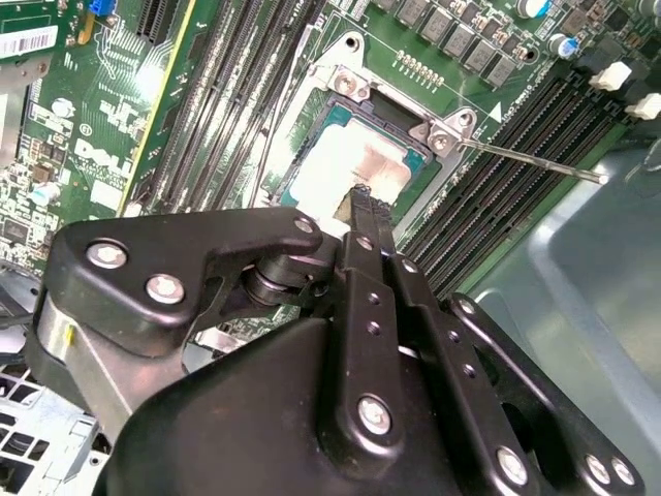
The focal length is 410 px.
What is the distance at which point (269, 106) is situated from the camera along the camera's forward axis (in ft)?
0.553

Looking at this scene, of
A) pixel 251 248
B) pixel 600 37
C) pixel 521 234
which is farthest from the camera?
pixel 521 234

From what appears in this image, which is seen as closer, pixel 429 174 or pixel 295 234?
pixel 295 234

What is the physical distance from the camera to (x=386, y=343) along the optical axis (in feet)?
0.261

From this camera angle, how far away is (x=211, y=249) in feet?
0.280

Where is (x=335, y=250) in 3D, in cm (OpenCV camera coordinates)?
(0.2, 0.1, 12.1)

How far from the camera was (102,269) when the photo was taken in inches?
2.60

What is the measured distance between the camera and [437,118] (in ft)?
0.557

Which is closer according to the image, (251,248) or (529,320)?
(251,248)

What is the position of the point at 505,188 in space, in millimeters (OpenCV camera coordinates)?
(81, -26, 186)

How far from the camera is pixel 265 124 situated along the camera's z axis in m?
0.172

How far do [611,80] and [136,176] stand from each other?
0.178 metres

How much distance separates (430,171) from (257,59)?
0.086m

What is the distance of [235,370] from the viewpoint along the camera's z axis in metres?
0.066

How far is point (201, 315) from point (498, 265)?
161mm

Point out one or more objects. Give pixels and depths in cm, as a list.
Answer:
- cpu (341,161): 17.3 cm

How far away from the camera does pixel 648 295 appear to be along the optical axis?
5.54 inches
